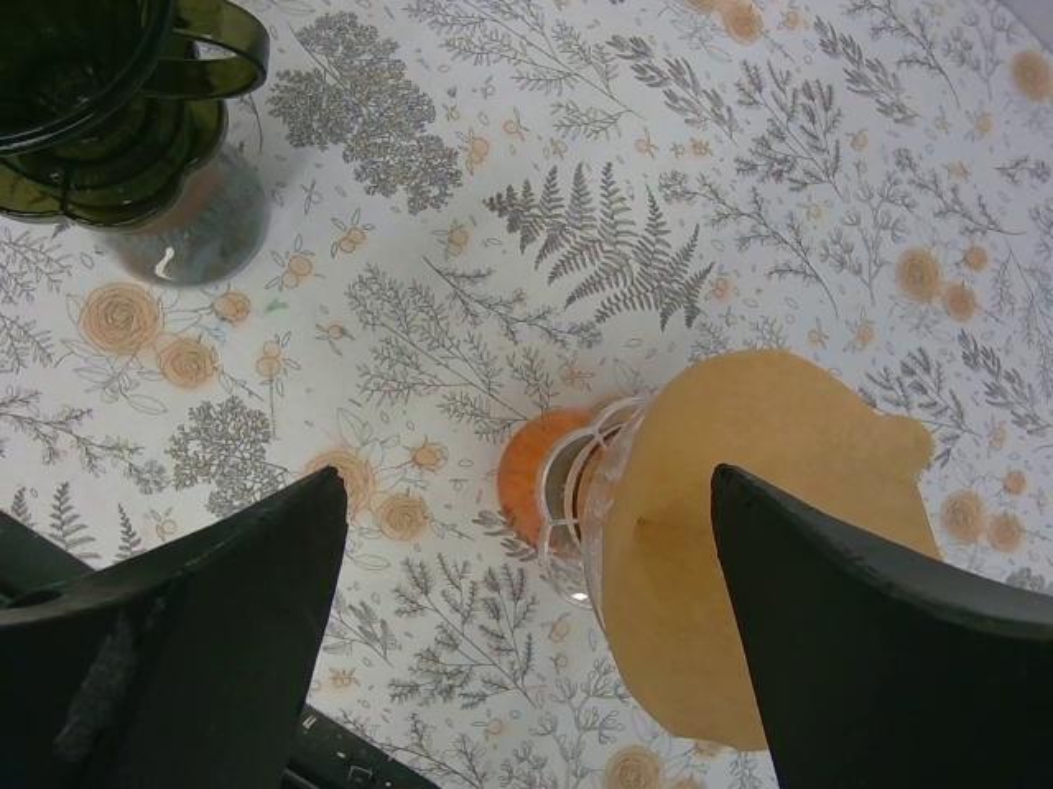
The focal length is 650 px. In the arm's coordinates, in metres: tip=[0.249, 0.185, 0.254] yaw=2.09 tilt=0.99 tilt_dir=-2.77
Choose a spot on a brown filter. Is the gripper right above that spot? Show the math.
Brown filter: at (762, 411)
Going straight down, the gripper lands at: (445, 476)
Offset right in the image ~ 0.075 m
Offset up in the image ~ 0.019 m
Image right, in the arm's axes = (cos(yaw), sin(yaw)) = (cos(2.09), sin(2.09)) = (-0.496, 0.868)
Image up, in the arm's axes = (-sin(yaw), cos(yaw)) = (-0.868, -0.496)
Move = offset right * image right + offset up * image up = 0.075 * (-0.496, 0.868) + 0.019 * (-0.868, -0.496) = (-0.054, 0.056) m
Goal = tip + move = (0.249, 0.185) + (-0.054, 0.056) = (0.195, 0.241) m
Distance to move = sqrt((-0.054)**2 + 0.056**2) = 0.078 m
Lined up (within 0.02 m)? 0.078 >= 0.02, so no
